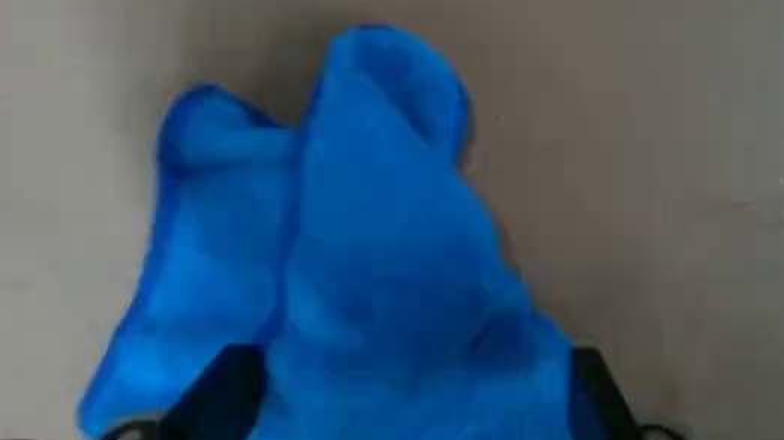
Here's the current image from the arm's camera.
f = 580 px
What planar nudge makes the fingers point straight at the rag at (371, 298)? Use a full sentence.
Centering the claw on the rag at (371, 298) means moving it 1.0 cm to the left and 2.1 cm up.
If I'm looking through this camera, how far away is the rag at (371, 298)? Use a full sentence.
Seen from the camera, the rag at (371, 298) lies at a depth of 14.4 cm.
